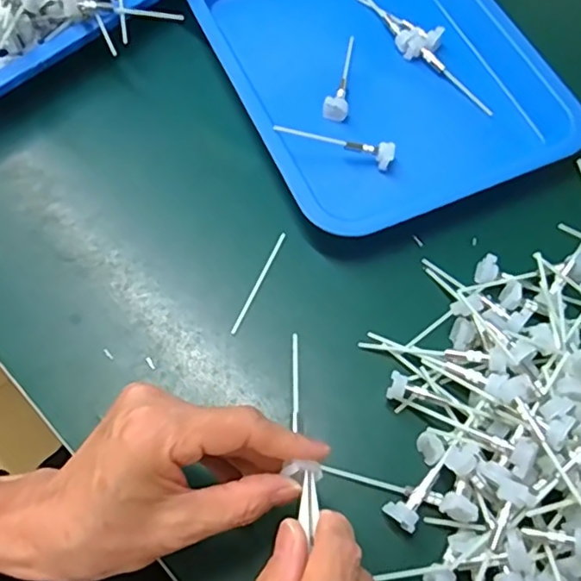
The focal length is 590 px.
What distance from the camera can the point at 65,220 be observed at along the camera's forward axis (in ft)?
1.33

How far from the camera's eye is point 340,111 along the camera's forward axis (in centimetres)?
44.5

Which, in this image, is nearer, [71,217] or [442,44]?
[71,217]

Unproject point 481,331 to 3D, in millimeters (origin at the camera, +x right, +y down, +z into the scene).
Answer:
(115, 25, 355)

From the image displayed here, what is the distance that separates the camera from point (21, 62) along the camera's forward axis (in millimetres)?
420

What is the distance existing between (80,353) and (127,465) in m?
0.14

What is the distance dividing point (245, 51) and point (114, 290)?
0.23 meters

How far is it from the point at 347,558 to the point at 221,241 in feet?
0.75

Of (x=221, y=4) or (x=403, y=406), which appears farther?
(x=221, y=4)

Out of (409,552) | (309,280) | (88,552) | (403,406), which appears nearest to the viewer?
(88,552)

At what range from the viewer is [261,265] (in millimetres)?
393

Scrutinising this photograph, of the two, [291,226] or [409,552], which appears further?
[291,226]

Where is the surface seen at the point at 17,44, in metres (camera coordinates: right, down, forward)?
(-0.202, -0.182, 0.435)

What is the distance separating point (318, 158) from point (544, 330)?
0.19 meters

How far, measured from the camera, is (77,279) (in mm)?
384

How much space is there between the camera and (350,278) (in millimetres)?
397

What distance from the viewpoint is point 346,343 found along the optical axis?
0.37 meters

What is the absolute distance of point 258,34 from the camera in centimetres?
49.0

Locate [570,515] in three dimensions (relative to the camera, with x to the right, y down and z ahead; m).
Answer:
(0.148, 0.119, 0.311)

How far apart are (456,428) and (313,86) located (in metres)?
0.28

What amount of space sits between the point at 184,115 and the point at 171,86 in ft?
0.10

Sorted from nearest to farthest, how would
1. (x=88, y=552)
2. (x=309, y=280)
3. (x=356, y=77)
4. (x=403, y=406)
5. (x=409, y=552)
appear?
(x=88, y=552), (x=409, y=552), (x=403, y=406), (x=309, y=280), (x=356, y=77)

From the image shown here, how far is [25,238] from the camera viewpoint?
1.299ft
